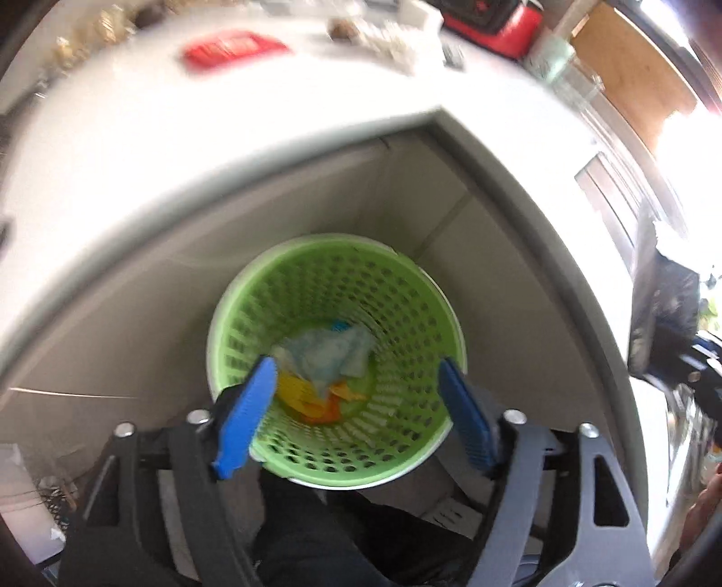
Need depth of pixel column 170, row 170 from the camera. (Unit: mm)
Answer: roughly 120 millimetres
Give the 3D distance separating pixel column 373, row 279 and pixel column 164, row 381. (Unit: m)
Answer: roughly 0.378 metres
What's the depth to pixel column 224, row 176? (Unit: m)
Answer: roughly 0.136 metres
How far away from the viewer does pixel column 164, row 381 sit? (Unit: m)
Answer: roughly 0.366 metres
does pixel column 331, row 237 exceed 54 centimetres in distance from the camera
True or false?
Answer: false
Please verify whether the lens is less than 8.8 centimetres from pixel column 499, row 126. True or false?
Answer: false
